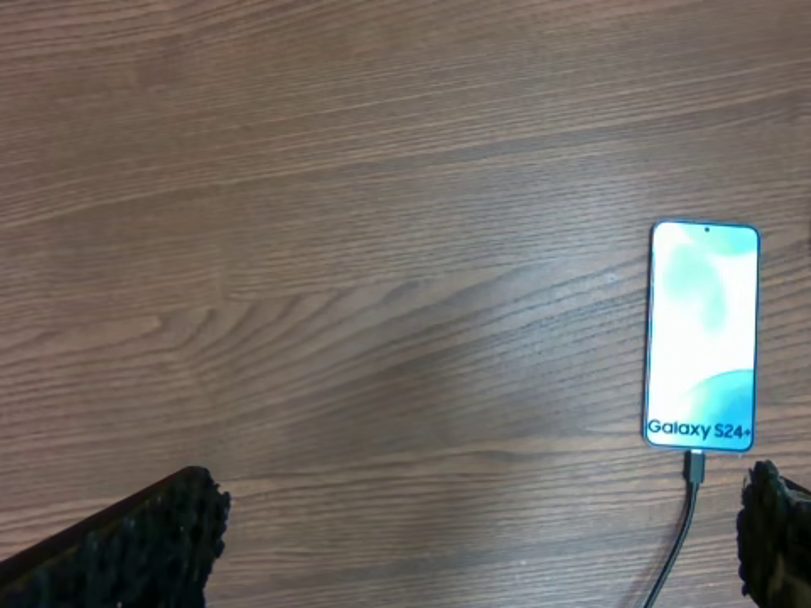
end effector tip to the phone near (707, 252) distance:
0.337 m
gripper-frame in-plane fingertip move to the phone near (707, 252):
0.154 m to the right and 0.065 m down
